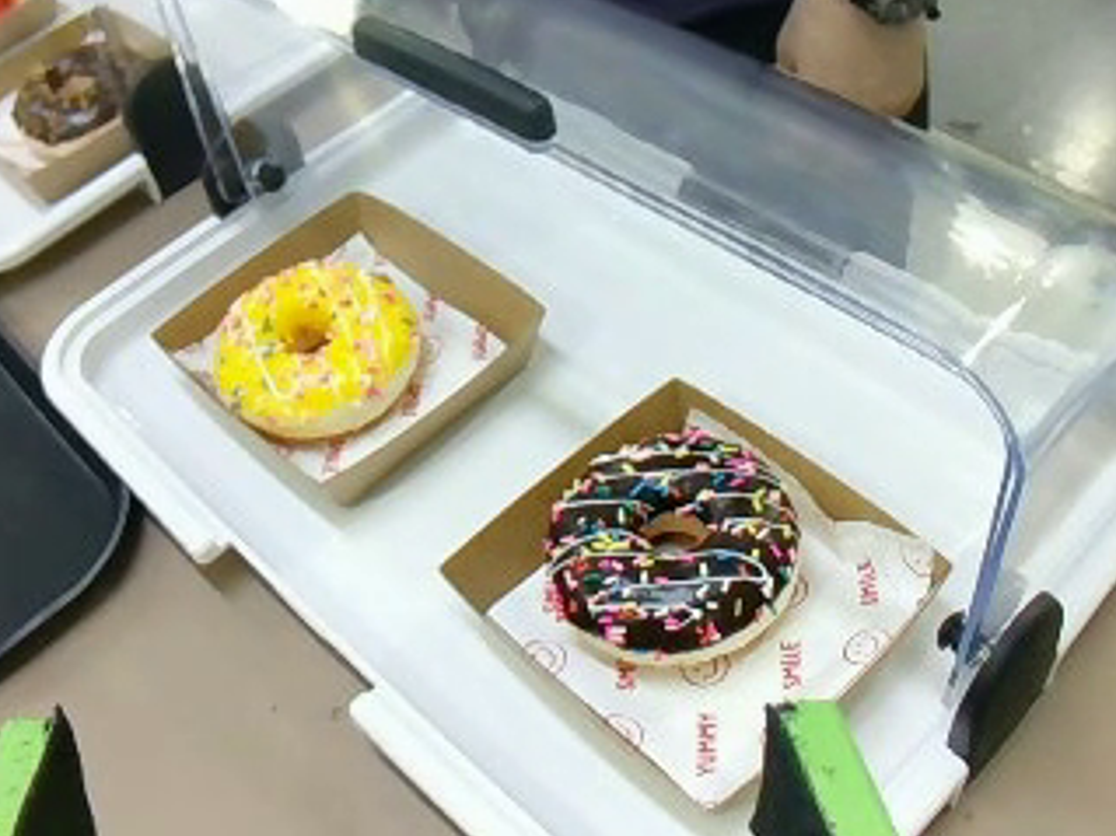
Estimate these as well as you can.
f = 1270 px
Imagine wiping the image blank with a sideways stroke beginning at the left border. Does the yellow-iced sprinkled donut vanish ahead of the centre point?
Yes

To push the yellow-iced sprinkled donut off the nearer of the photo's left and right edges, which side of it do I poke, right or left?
Right

